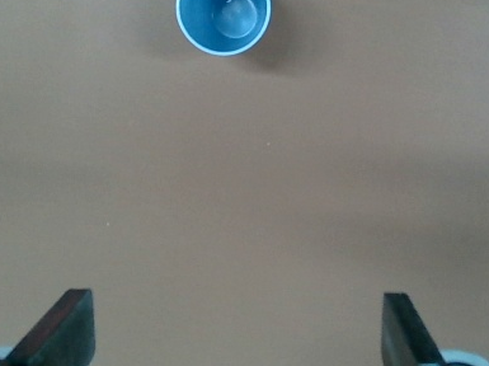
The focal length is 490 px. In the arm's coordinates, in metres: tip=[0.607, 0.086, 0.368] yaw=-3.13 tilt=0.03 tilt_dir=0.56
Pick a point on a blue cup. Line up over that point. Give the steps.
Blue cup: at (222, 1)
Going straight down, the gripper lands at: (271, 134)
Gap right in the picture ≈ -0.048 m
Gap up in the picture ≈ 0.142 m
Picture right, in the arm's axes = (cos(yaw), sin(yaw)) = (cos(-3.13), sin(-3.13)) = (-1.000, -0.012)
Picture up, in the arm's axes = (-sin(yaw), cos(yaw)) = (0.012, -1.000)
Move = gap right × picture right + gap up × picture up = -0.048 × (-1.000, -0.012) + 0.142 × (0.012, -1.000) = (0.050, -0.141) m
Goal = tip + move = (0.607, 0.086) + (0.050, -0.141) = (0.657, -0.055) m
Distance to move = √(0.050² + (-0.141)²) = 0.150 m
Already lined up (within 0.02 m)? 0.150 ≥ 0.02, so no
